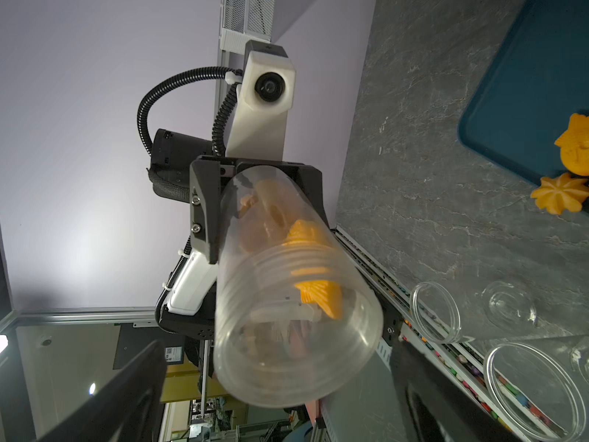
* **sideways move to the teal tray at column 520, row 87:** Right by 12 in
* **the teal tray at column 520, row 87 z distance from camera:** 12 in
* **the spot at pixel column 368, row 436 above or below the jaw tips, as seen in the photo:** Below
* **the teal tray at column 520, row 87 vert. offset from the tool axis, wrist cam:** Up by 3 in
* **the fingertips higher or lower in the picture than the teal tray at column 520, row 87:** Lower
